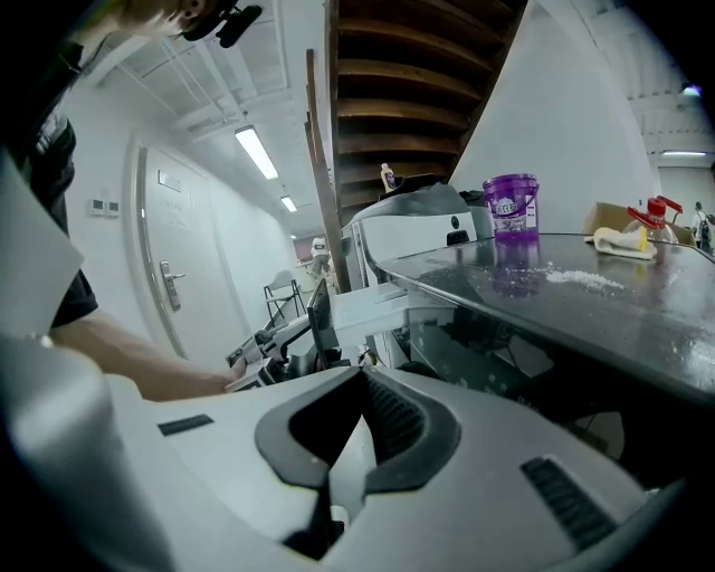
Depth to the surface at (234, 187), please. Roughly 1.94 m.
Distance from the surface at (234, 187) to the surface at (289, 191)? Roughly 1.70 m.
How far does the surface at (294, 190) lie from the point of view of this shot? Roughly 3.44 m.
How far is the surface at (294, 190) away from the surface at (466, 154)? Roughly 3.49 m.
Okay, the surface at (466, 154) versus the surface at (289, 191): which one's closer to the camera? The surface at (466, 154).
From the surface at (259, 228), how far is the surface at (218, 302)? Roughly 2.00 m.
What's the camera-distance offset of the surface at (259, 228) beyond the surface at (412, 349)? Roughly 2.59 m.
